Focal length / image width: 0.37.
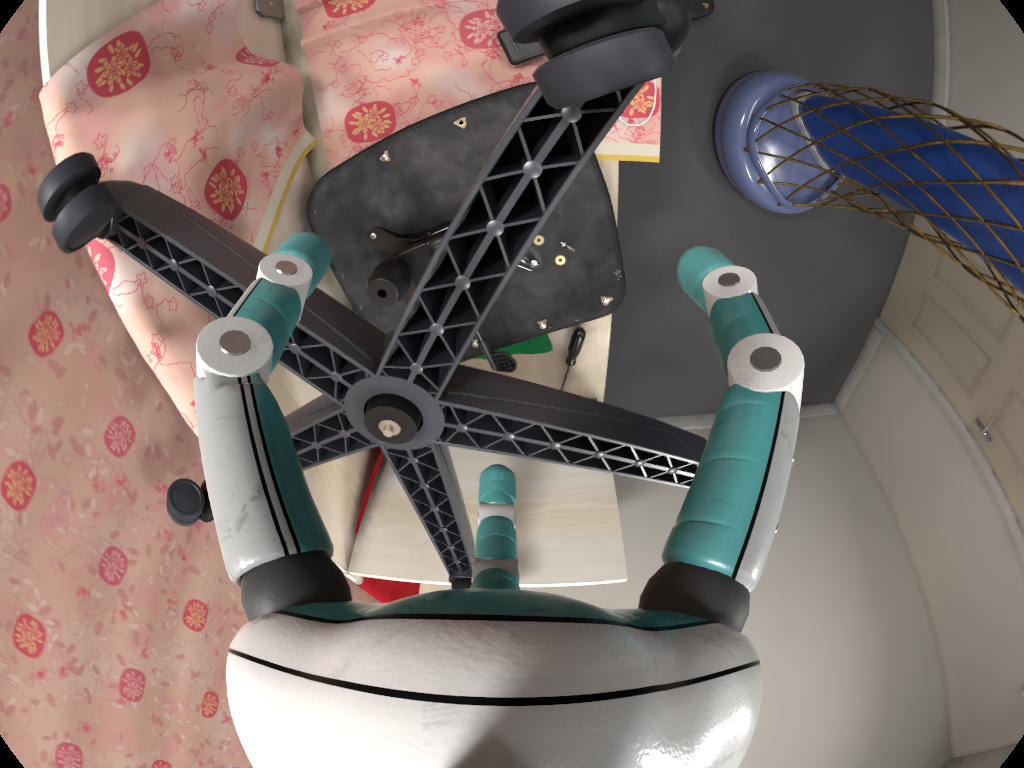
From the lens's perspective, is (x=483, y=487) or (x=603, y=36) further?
(x=483, y=487)

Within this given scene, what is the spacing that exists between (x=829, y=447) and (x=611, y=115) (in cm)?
260.5

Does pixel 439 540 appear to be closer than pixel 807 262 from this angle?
Yes

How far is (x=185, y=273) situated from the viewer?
0.187 meters

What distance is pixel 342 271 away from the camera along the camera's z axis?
0.628m

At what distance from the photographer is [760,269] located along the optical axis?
4.662 ft

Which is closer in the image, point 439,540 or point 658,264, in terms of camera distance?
point 439,540

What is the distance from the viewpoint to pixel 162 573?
31.3 cm

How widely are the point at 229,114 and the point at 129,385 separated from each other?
386 millimetres

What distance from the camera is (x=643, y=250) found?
1.425 m

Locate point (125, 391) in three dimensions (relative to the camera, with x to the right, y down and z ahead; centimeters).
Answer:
(-51.1, 1.0, 30.5)

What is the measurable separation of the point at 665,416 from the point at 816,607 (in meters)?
1.402

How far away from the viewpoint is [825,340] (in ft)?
5.407

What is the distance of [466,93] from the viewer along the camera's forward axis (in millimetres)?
494

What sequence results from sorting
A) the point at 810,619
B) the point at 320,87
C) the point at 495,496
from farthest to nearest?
1. the point at 810,619
2. the point at 320,87
3. the point at 495,496

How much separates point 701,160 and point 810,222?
0.657m

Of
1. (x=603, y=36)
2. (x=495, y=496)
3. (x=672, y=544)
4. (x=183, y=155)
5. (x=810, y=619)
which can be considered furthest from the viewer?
(x=810, y=619)

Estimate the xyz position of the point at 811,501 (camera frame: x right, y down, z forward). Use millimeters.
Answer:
(1655, 649, 1532)

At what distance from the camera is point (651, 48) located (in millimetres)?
75

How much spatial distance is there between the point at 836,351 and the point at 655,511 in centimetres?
153.7

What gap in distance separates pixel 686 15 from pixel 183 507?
558 mm

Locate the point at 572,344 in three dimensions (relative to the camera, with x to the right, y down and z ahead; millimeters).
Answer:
(134, -88, 821)

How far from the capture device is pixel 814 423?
1.910 m
